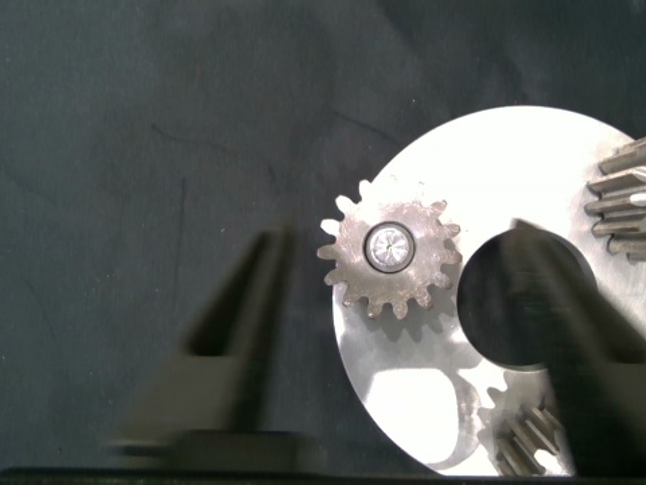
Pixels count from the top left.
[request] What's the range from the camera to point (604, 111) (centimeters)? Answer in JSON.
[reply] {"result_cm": 15.5}
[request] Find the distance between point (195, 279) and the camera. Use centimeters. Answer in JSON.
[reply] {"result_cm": 16.7}
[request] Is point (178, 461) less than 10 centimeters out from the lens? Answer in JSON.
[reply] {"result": true}
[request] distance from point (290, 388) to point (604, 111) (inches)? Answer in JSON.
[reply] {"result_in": 6.2}
